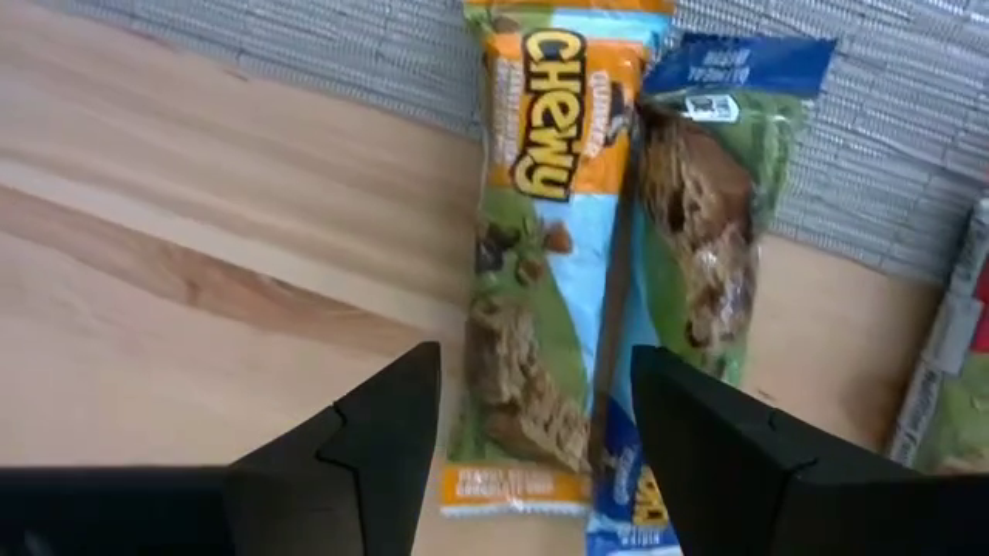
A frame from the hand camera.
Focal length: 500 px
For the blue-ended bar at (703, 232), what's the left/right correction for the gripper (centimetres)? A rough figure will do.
right 3
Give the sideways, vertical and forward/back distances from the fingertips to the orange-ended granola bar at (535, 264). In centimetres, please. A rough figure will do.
left 0, up 2, forward 1
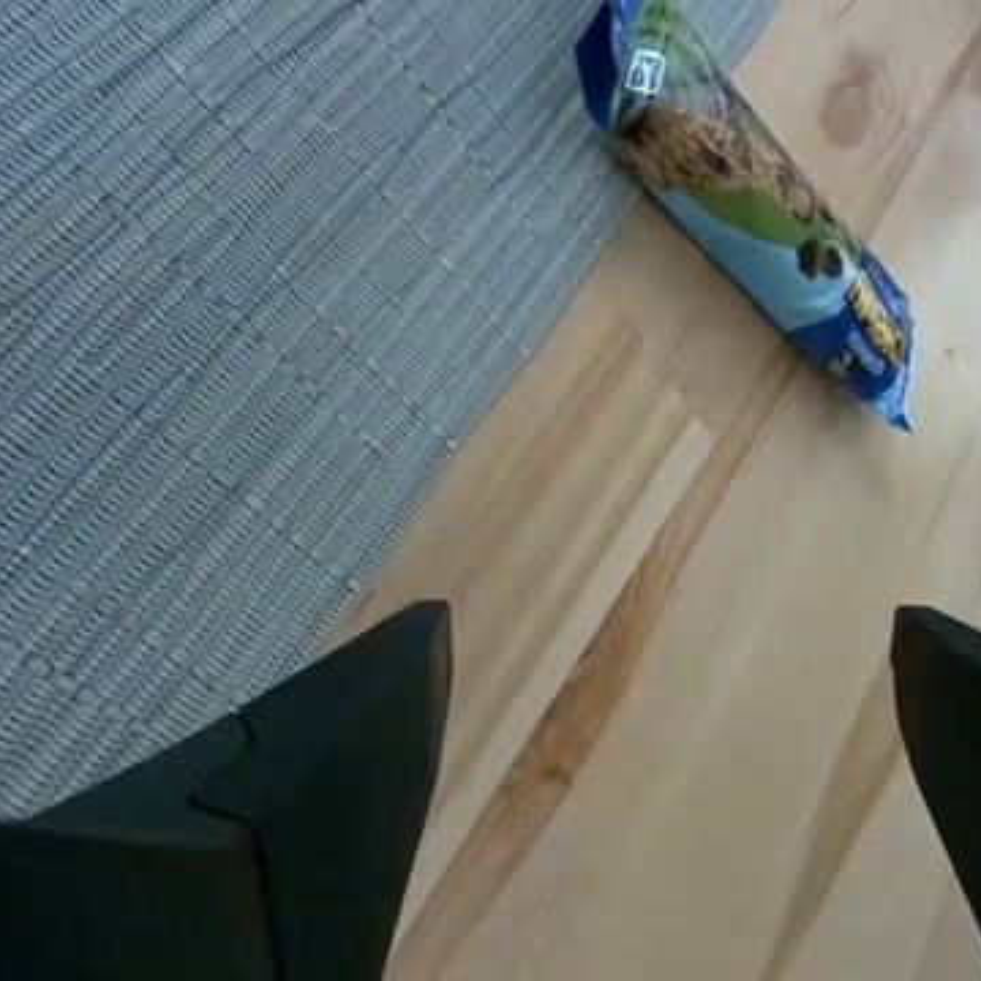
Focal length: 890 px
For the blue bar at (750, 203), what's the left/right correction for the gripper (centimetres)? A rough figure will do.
right 2
